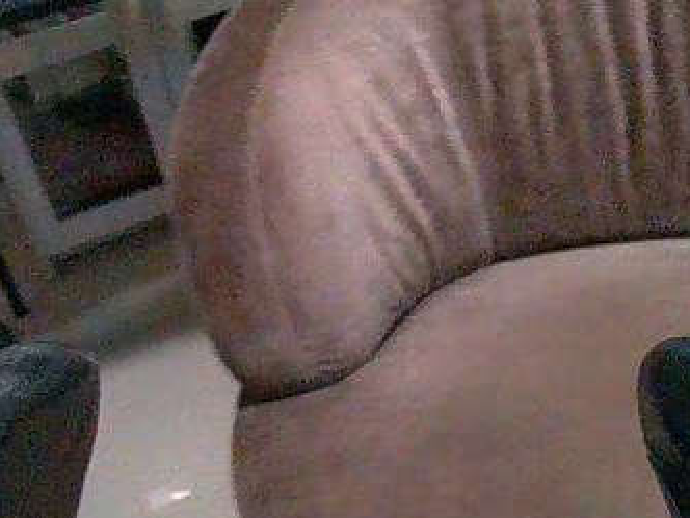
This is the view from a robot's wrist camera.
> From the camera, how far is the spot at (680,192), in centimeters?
Roughly 86.0 centimeters.
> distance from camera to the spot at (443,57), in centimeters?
That's 82.7 centimeters.
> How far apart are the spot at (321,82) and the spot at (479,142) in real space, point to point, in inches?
7.1 inches
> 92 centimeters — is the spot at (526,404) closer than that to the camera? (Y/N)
Y
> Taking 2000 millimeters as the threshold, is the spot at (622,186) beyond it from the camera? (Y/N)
N
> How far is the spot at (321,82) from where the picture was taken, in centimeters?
75.5 centimeters or so.
